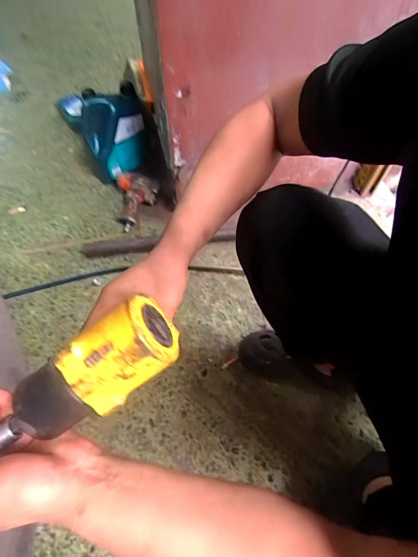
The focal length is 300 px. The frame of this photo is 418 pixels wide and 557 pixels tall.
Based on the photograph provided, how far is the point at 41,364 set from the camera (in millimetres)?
740

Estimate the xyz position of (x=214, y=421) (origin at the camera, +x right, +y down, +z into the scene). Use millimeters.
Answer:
(13, 321, 678)

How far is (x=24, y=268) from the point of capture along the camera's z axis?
86.4 centimetres

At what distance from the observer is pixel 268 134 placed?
0.39 m

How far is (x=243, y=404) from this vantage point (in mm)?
694

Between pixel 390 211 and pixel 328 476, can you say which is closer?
pixel 328 476

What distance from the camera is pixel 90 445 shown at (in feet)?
0.92

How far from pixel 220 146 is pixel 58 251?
705 mm

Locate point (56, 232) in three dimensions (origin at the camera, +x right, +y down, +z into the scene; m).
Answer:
(-0.478, -0.144, 0.936)

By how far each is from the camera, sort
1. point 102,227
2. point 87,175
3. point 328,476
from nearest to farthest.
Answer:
point 328,476
point 102,227
point 87,175

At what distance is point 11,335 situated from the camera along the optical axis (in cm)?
49.6

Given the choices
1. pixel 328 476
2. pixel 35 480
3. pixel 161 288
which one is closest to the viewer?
pixel 35 480

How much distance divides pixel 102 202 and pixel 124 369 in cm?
89.0

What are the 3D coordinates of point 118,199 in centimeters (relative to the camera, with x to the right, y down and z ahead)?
(-30.2, -26.4, 100.3)

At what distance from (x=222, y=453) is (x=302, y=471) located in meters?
0.17

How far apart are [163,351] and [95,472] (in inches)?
4.93

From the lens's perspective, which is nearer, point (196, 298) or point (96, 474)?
point (96, 474)

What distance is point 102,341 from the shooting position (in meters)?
0.24

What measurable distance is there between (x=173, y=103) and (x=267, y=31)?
0.25 metres

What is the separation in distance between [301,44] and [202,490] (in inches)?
34.37

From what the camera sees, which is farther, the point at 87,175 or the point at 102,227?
the point at 87,175

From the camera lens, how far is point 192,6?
628 mm

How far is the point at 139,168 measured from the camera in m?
1.14
